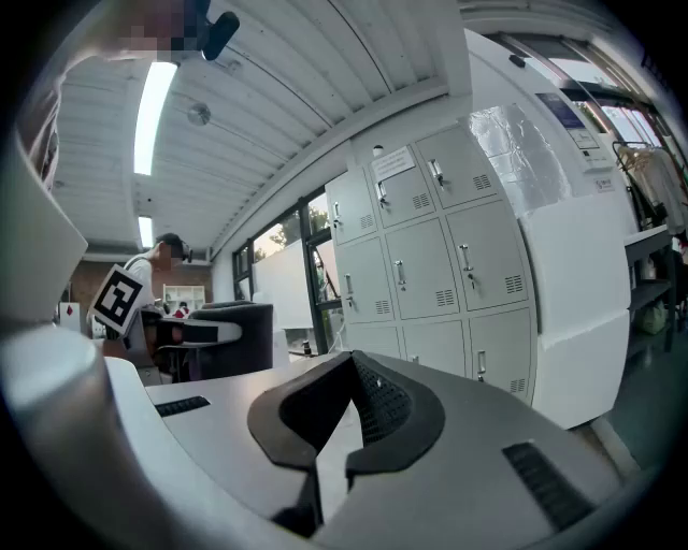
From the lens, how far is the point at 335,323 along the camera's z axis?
1921 millimetres

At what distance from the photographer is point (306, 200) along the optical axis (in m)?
2.217

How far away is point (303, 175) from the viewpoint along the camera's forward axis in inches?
73.23

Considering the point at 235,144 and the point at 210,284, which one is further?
the point at 210,284

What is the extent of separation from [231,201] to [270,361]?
3191 millimetres

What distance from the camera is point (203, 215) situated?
7.865ft

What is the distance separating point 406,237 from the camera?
71.5 cm

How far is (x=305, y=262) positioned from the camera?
209.3 cm

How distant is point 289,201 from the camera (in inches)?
90.94

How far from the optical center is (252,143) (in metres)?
1.448

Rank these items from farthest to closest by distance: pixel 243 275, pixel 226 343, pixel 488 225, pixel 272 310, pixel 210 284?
pixel 210 284
pixel 243 275
pixel 488 225
pixel 272 310
pixel 226 343

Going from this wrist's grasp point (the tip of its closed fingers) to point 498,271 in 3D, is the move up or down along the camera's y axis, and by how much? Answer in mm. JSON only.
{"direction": "up", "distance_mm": 60}

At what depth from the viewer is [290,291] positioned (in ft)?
7.647

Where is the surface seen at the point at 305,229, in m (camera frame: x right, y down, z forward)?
(-0.593, -0.602, 2.147)

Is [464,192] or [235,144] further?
[235,144]

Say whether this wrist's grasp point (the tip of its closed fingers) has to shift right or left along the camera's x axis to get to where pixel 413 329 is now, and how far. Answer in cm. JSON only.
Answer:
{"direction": "right", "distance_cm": 29.6}

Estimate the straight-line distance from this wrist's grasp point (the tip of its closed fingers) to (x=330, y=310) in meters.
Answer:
1.925

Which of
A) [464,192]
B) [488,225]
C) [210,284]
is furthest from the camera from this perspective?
[210,284]

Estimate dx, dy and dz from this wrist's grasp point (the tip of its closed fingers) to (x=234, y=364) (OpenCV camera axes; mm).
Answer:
(-136, 62, 57)

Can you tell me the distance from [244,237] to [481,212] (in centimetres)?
385.1

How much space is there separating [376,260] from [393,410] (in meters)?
0.751

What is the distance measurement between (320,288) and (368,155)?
1618 mm

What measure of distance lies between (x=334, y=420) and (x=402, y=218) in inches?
30.78

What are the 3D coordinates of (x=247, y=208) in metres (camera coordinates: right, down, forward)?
(-1.739, -1.105, 2.422)

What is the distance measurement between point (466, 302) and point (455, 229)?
1.003 ft

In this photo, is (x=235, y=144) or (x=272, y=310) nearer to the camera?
(x=272, y=310)

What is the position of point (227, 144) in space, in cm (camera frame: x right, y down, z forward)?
(-143.2, -151.7, 133.8)
